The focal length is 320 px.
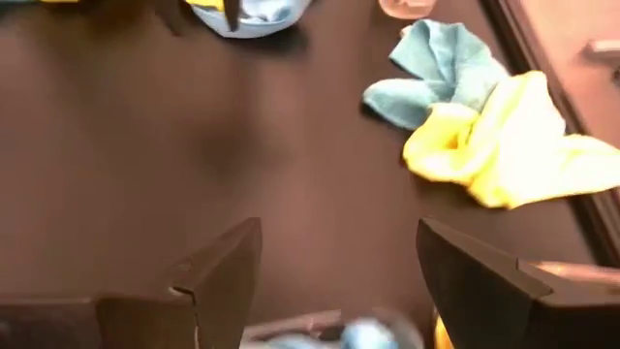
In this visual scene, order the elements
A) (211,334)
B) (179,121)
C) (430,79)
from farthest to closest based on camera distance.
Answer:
(430,79) → (179,121) → (211,334)

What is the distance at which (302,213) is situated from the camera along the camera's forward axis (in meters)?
0.330

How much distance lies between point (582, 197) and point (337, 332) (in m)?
0.336

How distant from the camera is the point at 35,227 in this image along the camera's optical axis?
0.968 feet

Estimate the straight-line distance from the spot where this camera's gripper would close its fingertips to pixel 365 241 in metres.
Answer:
0.229

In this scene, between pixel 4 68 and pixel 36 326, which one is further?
pixel 4 68

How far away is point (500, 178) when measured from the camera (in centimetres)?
32.5

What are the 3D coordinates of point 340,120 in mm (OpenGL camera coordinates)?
(34, 66, -374)

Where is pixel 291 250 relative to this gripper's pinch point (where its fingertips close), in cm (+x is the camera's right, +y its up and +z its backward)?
(-3.1, -5.6, -20.7)

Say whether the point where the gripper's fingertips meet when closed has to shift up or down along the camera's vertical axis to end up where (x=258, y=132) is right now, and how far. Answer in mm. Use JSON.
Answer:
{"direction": "up", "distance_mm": 68}

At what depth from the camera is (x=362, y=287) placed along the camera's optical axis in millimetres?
311

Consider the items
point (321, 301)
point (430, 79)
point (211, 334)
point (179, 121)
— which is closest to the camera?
point (211, 334)

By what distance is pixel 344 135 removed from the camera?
0.368 meters

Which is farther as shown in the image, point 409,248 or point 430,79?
point 430,79

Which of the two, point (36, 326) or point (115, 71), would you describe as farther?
point (115, 71)

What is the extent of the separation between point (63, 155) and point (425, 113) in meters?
0.391

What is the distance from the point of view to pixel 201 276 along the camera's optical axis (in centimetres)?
6.4

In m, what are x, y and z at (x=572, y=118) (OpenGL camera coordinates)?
(0.343, 0.076, -0.410)

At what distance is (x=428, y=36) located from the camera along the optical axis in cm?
41.6

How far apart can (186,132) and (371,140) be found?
0.689 ft

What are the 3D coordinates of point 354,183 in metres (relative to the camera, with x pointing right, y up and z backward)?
(0.047, -0.008, -0.349)

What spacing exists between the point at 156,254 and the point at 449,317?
0.939 feet

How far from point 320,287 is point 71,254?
0.776 ft

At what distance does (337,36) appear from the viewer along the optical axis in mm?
418

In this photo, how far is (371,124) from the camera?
0.377 m

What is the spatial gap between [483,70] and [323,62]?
197mm

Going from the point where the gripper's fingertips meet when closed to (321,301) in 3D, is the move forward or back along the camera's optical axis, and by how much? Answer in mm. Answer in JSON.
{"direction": "forward", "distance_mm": 194}
